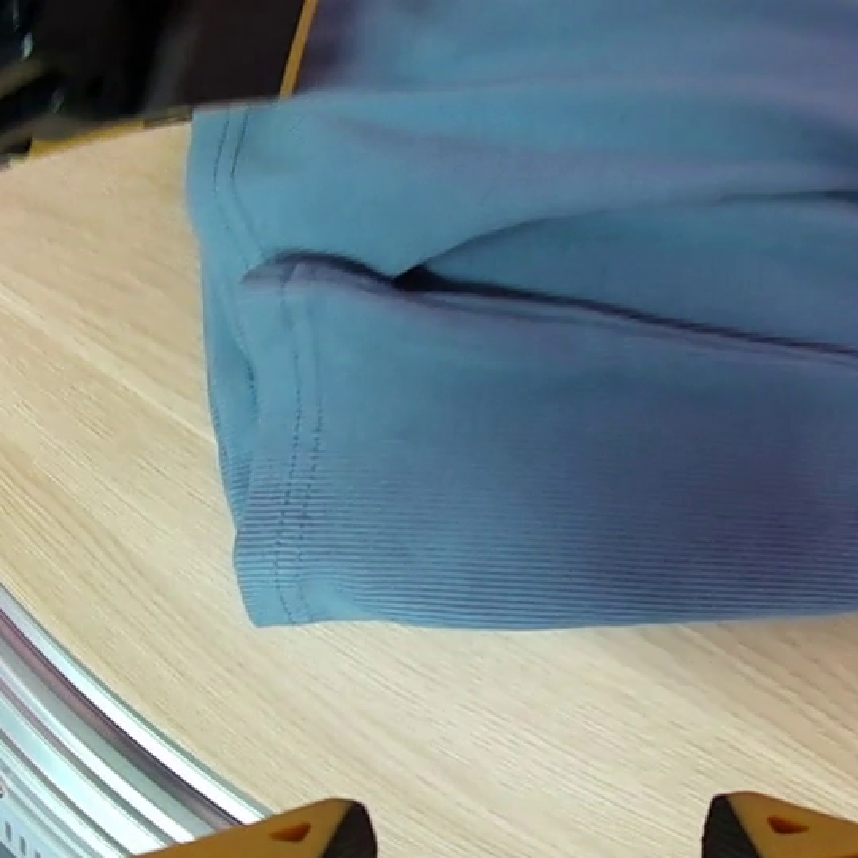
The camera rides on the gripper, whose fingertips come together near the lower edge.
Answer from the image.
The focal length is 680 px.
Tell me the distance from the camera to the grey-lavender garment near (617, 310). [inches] 5.8
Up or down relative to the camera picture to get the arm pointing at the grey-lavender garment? up
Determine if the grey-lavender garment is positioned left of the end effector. no
